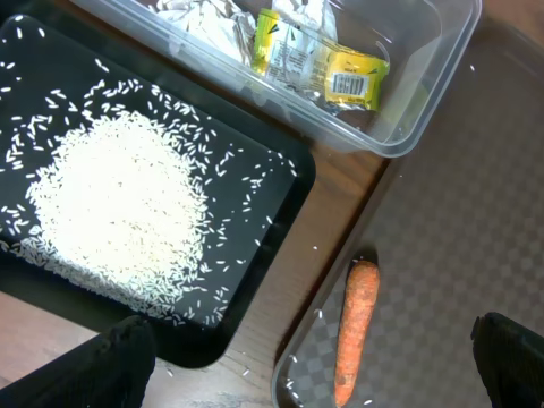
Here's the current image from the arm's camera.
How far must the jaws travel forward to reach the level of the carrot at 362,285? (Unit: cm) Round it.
17
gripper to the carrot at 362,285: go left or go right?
right
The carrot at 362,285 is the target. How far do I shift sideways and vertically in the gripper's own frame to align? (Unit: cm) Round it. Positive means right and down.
(4, 12)
